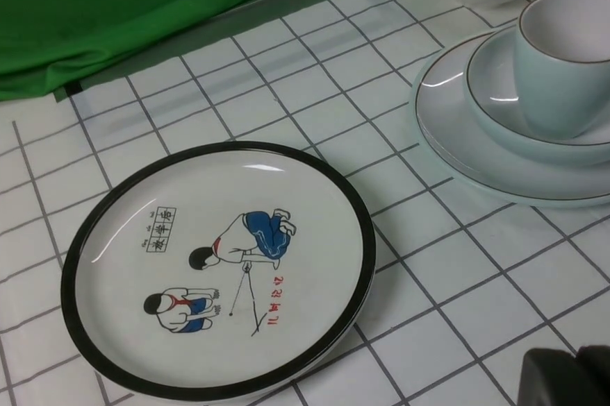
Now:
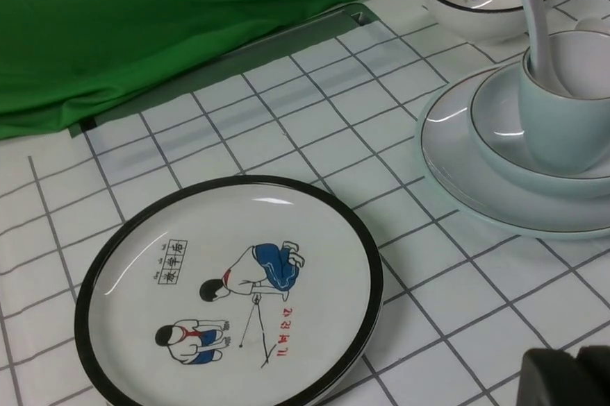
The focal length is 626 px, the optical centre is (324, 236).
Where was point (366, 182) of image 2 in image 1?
[359, 149]
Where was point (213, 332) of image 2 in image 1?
[203, 301]
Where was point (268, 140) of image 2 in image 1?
[259, 105]
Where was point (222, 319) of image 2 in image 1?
[212, 287]
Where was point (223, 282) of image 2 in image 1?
[213, 250]
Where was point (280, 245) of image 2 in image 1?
[271, 213]
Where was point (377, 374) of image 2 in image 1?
[369, 342]
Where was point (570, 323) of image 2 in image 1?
[563, 292]
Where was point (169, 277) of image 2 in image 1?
[157, 245]
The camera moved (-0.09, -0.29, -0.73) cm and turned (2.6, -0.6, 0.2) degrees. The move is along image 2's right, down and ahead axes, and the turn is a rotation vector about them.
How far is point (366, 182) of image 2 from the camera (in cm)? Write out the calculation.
Same point in image 1: (359, 149)
Lens distortion: small
Without the rotation = (359, 149) rotated by (-2.6, 0.6, -0.2) degrees = (365, 178)
Parallax in y = 178 - 182 = -4 px, too small to triangulate
Depth by eye ~ 45.9 cm
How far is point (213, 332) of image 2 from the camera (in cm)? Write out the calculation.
Same point in image 1: (203, 301)
Lens distortion: small
Without the rotation = (203, 301) rotated by (-2.6, 0.6, -0.2) degrees = (209, 330)
Parallax in x = 209 - 213 = -4 px, too small to triangulate
Depth by eye ~ 38.1 cm
